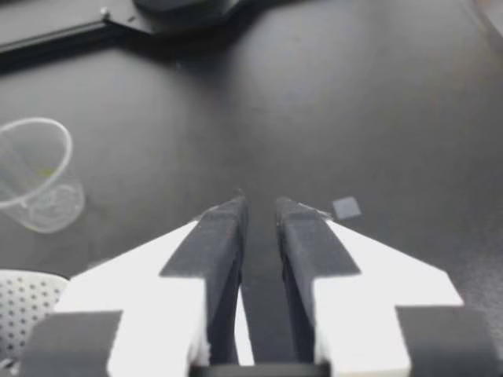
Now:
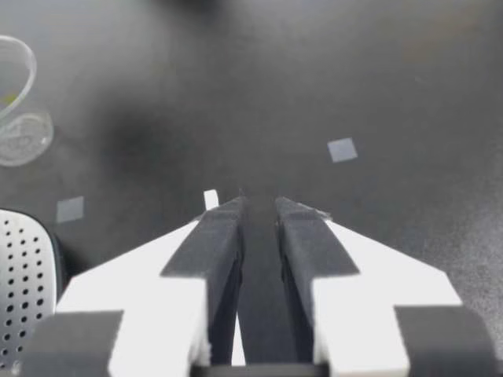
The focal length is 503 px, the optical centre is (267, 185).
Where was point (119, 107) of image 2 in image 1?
[143, 177]
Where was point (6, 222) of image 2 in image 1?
[43, 284]
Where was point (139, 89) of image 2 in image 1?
[160, 160]
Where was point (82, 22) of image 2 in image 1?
[109, 102]
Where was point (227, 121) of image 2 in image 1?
[240, 185]
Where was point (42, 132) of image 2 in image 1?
[74, 201]
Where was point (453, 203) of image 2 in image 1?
[452, 254]
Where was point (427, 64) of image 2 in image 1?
[420, 128]
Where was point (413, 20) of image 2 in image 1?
[406, 89]
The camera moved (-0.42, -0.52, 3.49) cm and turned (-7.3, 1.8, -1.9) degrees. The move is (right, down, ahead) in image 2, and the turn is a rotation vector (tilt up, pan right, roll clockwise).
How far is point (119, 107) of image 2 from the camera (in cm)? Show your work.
Same point in image 1: (143, 177)
Lens distortion: small
Without the rotation = (143, 177) rotated by (7.3, -1.8, 1.9) degrees = (126, 108)
Shift in x = 126 - 119 = 7 px, too small to triangulate
Depth ≈ 41.2 cm
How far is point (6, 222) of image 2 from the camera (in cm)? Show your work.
Same point in image 1: (43, 284)
Lens distortion: small
Without the rotation = (43, 284) rotated by (7.3, -1.8, 1.9) degrees = (25, 212)
Shift in x = 25 - 6 = 19 px
Pixels from centre = 25 - 267 = -242 px
Depth = (focal length · move right - pixels from centre · move ahead) / shift = (503 · (-0.42) - (-242) · 3.49) / 19 = (-211.26 - (-844.58)) / 19 = 633.32 / 19 = 33.3 cm
